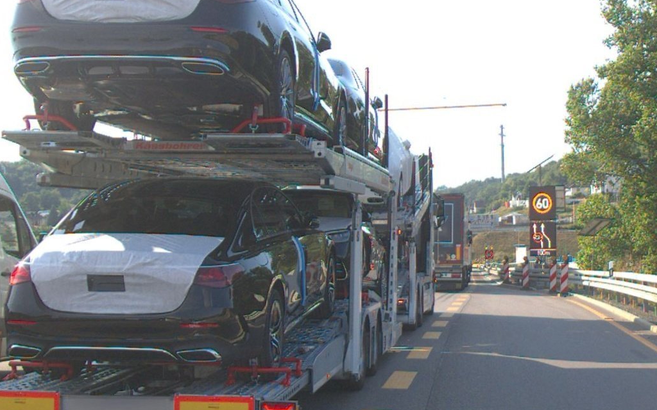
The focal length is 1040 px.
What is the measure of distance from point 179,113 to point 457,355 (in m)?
7.48

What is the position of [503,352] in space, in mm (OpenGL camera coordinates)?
(2616, -2108, -15283)

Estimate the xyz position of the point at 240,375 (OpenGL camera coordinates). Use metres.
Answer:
(-0.63, -1.17, -7.50)

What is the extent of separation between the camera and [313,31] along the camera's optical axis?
9550mm

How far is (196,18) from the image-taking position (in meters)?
6.86

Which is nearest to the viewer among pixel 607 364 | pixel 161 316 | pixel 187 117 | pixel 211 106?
pixel 161 316

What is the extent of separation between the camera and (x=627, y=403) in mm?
10089

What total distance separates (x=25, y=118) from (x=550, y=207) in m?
46.5

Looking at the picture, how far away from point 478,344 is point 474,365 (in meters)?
3.30

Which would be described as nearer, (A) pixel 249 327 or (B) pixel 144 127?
(A) pixel 249 327

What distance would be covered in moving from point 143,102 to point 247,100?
40.0 inches

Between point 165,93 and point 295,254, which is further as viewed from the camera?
point 295,254

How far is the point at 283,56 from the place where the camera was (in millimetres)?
8027

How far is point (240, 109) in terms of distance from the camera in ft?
24.6

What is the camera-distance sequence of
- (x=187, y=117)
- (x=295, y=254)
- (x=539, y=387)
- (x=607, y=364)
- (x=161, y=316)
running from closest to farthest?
(x=161, y=316), (x=187, y=117), (x=295, y=254), (x=539, y=387), (x=607, y=364)

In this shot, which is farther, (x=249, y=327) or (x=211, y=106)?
(x=211, y=106)

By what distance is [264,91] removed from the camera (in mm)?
7744

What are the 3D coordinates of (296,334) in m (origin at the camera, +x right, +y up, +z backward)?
(-0.31, -1.18, -9.94)

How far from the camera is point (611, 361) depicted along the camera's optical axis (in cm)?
1395

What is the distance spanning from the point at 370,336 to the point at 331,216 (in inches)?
72.3

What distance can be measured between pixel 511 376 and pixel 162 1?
23.4 ft

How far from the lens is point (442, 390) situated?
1119cm

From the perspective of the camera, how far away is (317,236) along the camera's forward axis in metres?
12.1
